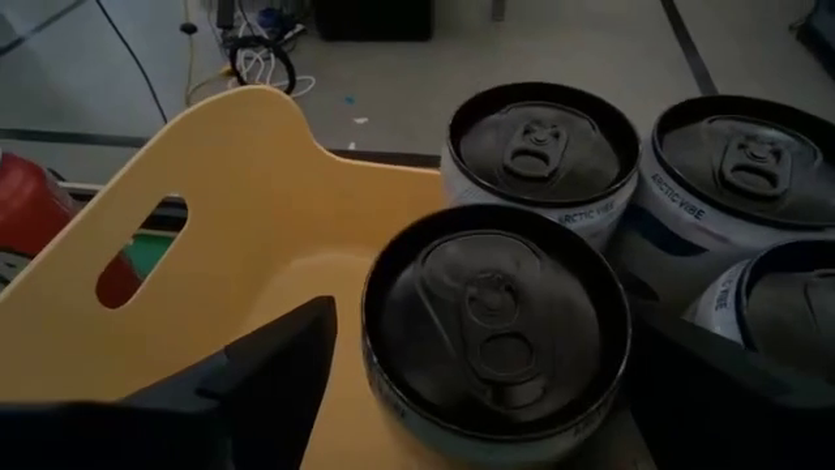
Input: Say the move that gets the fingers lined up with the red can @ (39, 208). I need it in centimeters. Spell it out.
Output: left by eighteen centimetres / up by zero centimetres
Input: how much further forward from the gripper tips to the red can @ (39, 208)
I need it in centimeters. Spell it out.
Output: nine centimetres
